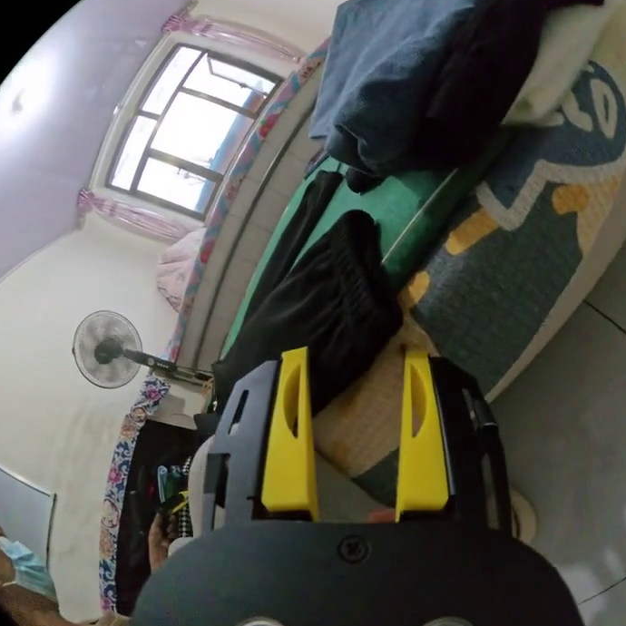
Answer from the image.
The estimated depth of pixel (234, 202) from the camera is 175.5 cm.
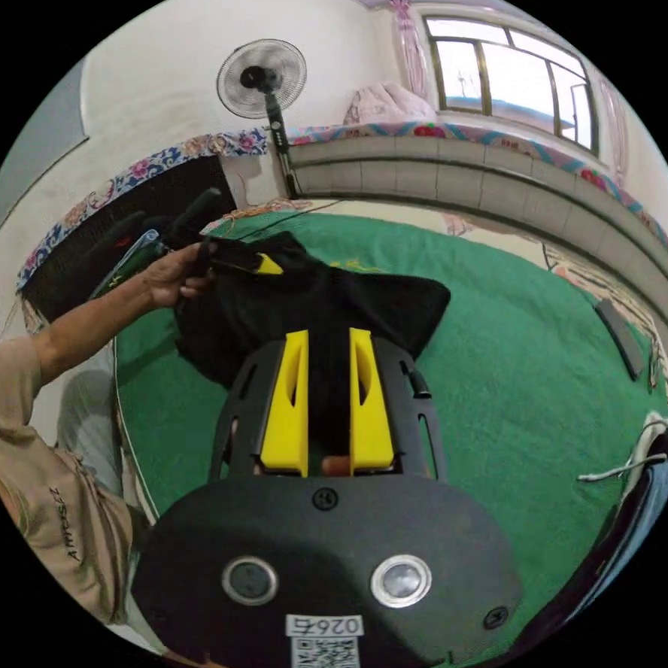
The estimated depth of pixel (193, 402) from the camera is 32.0 cm.
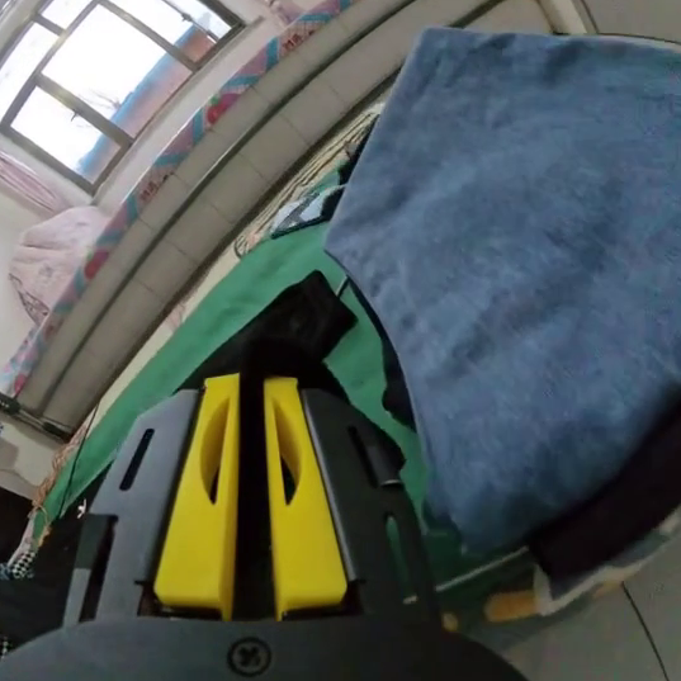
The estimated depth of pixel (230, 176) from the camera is 156.2 cm.
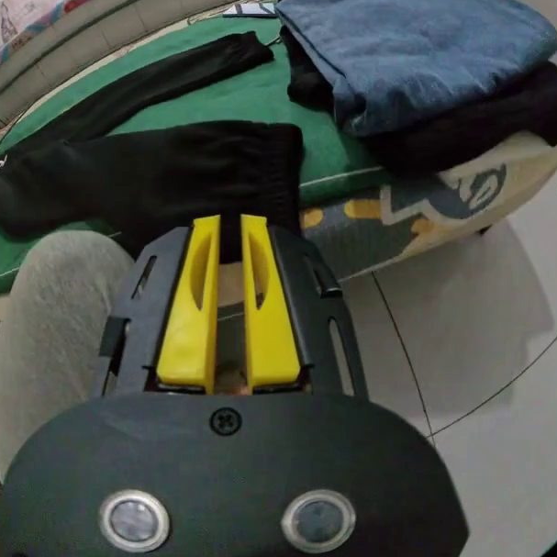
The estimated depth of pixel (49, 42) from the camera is 70.8 cm.
